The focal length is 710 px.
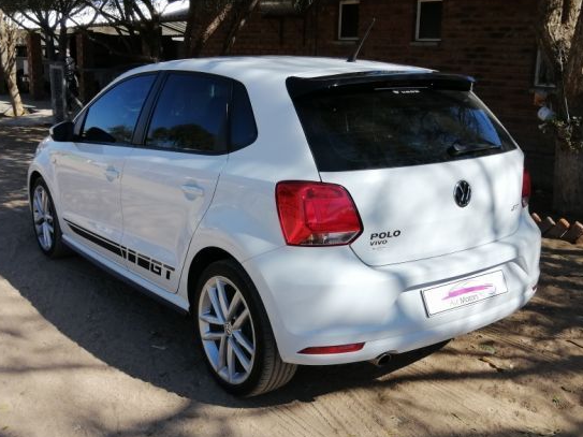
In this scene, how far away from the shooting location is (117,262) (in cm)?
465

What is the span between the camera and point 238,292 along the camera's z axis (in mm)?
3472

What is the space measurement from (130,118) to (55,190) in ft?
4.29

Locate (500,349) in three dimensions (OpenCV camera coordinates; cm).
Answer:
(126, 79, 428)

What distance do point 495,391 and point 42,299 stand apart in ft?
10.3

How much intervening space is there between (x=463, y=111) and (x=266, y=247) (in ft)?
4.61

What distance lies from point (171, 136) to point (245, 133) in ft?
2.43

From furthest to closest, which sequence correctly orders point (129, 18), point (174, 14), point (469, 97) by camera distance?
point (174, 14) → point (129, 18) → point (469, 97)

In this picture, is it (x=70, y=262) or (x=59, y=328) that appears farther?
(x=70, y=262)

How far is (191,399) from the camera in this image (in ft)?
11.9

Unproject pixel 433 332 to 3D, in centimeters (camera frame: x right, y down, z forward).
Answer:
(67, 54, 334)

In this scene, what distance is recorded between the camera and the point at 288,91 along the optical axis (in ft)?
11.3

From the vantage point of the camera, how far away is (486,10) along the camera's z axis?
35.1 feet

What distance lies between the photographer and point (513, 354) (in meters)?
4.20

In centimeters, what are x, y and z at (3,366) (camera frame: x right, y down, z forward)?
(-162, 84, 396)

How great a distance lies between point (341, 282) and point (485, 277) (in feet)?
2.79

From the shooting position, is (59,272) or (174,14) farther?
(174,14)

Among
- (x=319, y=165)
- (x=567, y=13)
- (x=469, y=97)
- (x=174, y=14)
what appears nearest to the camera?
(x=319, y=165)

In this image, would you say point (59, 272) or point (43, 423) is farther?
point (59, 272)

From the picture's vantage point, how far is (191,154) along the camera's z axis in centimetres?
389

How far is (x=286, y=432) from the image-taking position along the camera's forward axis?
11.0 feet

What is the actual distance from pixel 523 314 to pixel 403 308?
1.91 metres

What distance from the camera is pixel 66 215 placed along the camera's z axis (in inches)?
213
